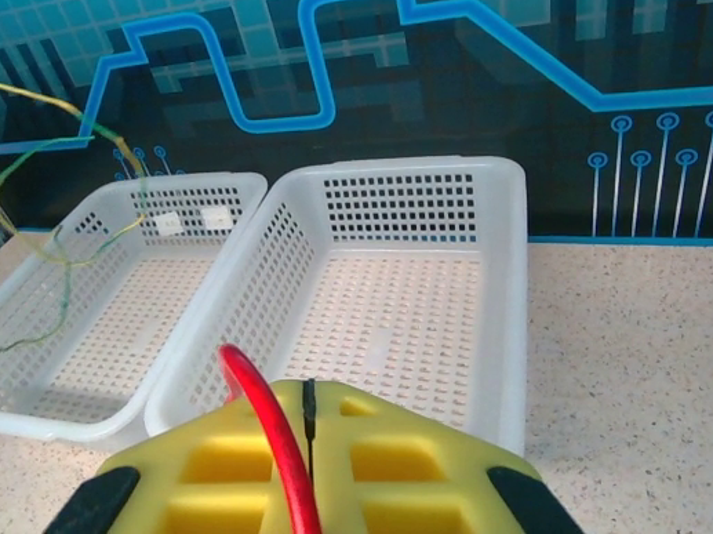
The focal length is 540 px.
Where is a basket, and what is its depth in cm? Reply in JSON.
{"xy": [375, 275], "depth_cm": 59.4}
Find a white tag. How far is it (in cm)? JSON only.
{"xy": [215, 217], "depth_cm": 68.2}
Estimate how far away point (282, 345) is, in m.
0.540
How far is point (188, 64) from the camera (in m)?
0.622
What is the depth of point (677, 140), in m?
0.489
